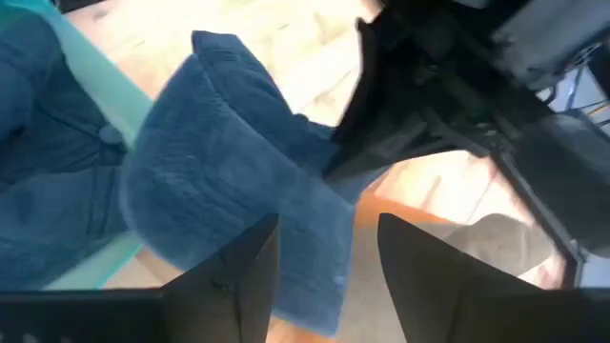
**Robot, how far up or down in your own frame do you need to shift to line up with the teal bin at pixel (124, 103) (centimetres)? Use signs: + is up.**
2.2

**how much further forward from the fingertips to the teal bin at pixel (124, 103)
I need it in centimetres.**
15.2

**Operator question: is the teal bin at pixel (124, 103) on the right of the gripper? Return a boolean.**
False

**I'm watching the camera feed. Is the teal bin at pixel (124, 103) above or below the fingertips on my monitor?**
Above

